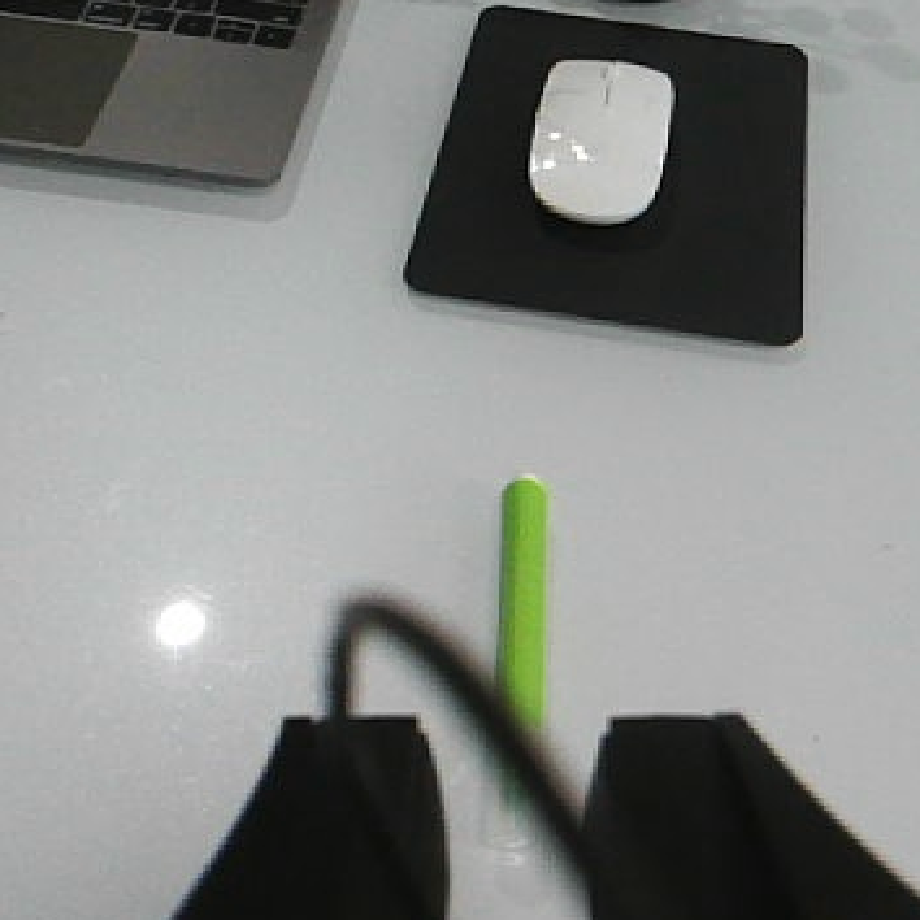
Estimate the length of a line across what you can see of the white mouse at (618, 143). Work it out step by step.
True size ≈ 5.7 cm
Opposite edges: (535, 133), (666, 150)
Apparent size = √((666 − 535)² + (150 − 133)²) = 132 px
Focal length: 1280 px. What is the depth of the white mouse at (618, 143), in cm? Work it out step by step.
Depth = focal length × true size ÷ apparent size = 1280 × 5.7 ÷ 132 = 55.3 cm
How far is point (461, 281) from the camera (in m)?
0.52
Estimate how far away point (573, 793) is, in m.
0.38
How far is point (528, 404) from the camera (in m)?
0.49
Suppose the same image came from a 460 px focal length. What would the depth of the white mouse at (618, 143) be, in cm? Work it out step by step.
Depth = focal length × true size ÷ apparent size = 460 × 5.7 ÷ 132 = 19.9 cm
